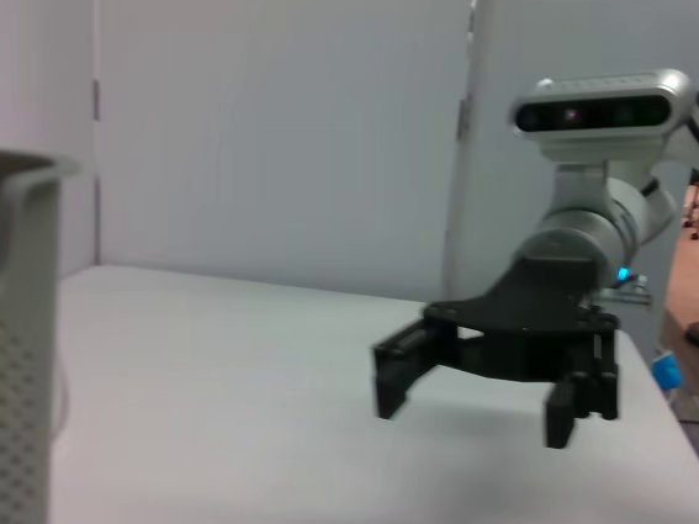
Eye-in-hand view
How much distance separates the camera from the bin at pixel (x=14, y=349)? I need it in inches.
about 11.4 inches
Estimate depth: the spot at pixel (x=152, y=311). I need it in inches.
about 28.6 inches
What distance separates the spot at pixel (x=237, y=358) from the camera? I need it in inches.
about 24.7 inches
